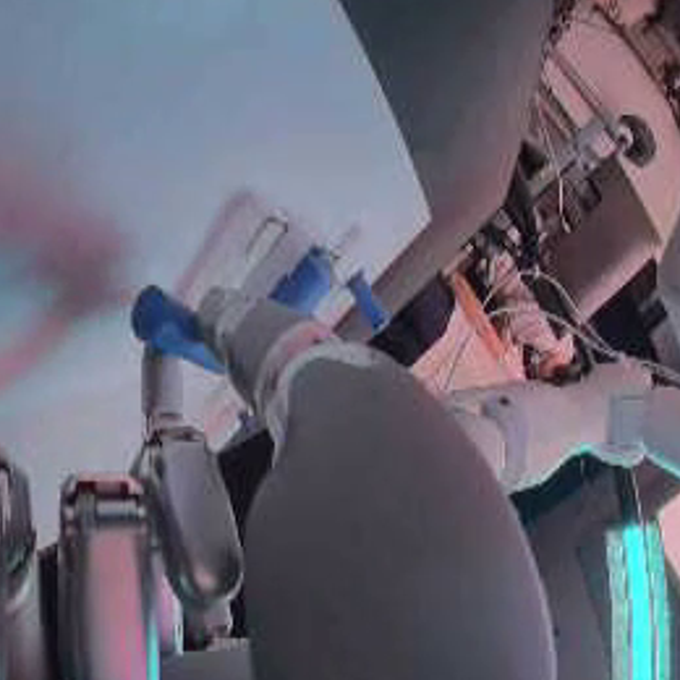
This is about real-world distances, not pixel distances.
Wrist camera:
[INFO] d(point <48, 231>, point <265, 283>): 110 mm.
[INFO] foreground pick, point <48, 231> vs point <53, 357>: Point <48, 231>.
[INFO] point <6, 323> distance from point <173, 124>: 75 mm.
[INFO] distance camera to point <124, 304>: 127 mm.
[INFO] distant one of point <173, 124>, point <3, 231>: Point <173, 124>.
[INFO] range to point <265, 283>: 179 mm.
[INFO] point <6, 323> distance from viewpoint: 80 mm.
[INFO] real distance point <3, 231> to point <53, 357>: 59 mm.
